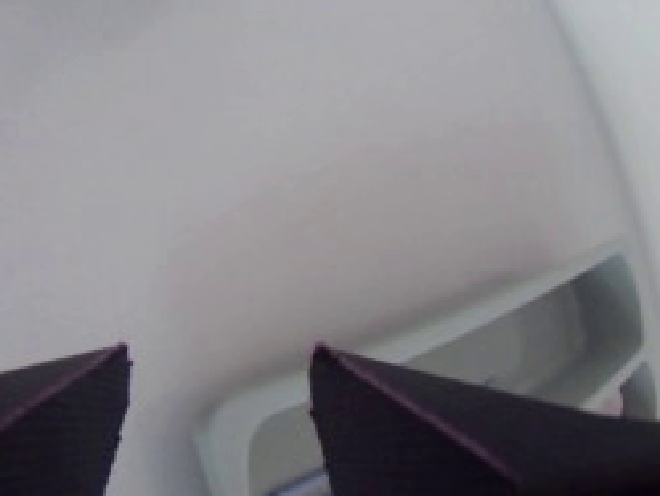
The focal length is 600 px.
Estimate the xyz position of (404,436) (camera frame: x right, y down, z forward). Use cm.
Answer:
(1.1, 2.7, 8.5)

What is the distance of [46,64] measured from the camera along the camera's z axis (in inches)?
8.61

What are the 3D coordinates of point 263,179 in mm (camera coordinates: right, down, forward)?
(-31, -32, 280)

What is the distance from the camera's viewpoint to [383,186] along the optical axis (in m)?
0.335

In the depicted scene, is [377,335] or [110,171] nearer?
[110,171]

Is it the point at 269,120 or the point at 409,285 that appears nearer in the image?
the point at 269,120

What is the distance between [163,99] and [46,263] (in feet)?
0.305

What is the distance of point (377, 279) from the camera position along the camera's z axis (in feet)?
1.033

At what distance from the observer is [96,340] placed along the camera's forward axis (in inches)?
8.25

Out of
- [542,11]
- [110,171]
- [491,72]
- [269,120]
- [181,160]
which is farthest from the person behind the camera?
[542,11]

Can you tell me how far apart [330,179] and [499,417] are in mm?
240

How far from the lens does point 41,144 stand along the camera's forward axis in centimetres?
21.1

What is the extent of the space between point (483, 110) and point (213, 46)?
0.234 meters

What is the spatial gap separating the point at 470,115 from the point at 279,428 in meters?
0.269

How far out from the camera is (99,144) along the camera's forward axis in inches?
8.98

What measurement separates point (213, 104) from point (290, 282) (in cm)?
9.0

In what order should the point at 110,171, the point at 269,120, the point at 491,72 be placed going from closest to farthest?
the point at 110,171 < the point at 269,120 < the point at 491,72

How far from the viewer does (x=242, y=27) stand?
0.296 m

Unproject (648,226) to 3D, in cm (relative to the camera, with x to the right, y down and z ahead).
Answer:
(36.4, -1.7, 61.9)

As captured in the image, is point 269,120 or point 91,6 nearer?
point 91,6

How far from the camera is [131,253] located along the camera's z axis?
0.746 ft

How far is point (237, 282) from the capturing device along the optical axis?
257mm

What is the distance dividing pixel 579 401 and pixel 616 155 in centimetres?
38.6
